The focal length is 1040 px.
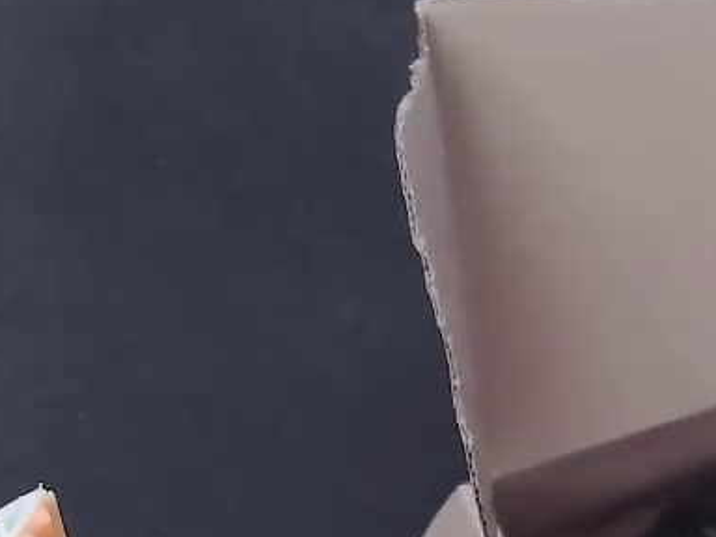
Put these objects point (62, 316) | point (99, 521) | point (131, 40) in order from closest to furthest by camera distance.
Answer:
1. point (99, 521)
2. point (62, 316)
3. point (131, 40)

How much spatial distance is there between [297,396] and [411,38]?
205 millimetres

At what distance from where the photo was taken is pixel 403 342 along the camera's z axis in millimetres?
388

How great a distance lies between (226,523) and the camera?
0.334 m

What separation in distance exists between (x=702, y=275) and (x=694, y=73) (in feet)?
0.197

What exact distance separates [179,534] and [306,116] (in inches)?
7.79

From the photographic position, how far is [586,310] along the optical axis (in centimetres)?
27.5

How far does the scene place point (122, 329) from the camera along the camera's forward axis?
1.212ft

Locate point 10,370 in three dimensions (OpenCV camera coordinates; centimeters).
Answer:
(-12.8, 3.4, 35.1)

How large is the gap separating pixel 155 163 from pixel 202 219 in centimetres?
3.6

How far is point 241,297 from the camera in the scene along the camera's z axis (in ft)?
1.268

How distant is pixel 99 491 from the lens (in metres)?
0.331

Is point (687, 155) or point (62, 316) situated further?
point (62, 316)

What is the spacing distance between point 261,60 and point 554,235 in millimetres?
232

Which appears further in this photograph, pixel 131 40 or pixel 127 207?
pixel 131 40

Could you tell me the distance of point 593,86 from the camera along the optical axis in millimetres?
275

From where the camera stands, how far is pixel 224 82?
1.478 ft

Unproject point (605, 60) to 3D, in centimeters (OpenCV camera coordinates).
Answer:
(6.8, -5.9, 27.6)

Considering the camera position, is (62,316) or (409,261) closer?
(62,316)

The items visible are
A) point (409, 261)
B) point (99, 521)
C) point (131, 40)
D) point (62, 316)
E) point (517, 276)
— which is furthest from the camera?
point (131, 40)

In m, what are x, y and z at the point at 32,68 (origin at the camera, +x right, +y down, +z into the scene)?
(-0.151, -0.094, 0.438)

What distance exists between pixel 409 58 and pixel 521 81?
0.219m

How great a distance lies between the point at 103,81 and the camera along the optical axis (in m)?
0.440
